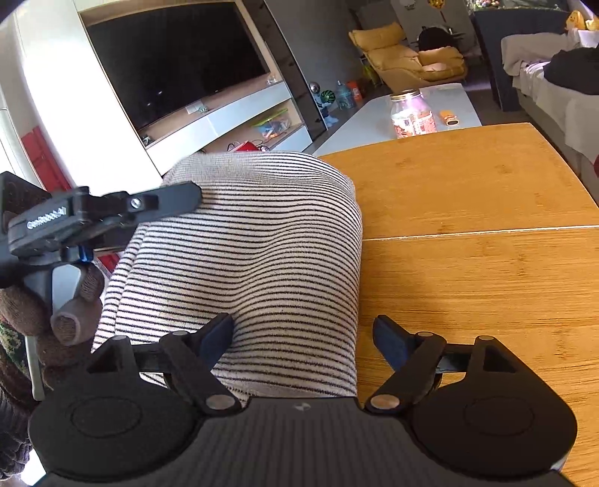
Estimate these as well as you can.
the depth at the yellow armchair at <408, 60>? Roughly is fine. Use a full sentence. Along the camera's viewing axis, the yellow armchair at <408, 60> is 1.8 m out.
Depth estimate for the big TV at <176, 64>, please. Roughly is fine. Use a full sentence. From the viewpoint of this photo, the big TV at <176, 64> is 1.6 m away.
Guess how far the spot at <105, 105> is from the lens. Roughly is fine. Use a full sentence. The range from the camera to the spot at <105, 105> is 1.1 m.
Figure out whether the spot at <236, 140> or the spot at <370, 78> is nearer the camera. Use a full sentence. Of the spot at <370, 78> and the spot at <236, 140>, the lower depth value goes to the spot at <236, 140>.
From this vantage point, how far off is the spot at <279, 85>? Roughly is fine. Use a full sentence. The spot at <279, 85> lies at roughly 2.4 m from the camera.
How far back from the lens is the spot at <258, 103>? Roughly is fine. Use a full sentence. From the lens, the spot at <258, 103> is about 2.2 m away.
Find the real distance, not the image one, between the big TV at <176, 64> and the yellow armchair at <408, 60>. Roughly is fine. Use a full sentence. Measured point to point, the big TV at <176, 64> and the yellow armchair at <408, 60> are 1.8 m apart.
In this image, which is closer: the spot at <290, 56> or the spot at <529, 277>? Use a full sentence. Between the spot at <529, 277> and the spot at <290, 56>, the nearer to the camera turns out to be the spot at <529, 277>.
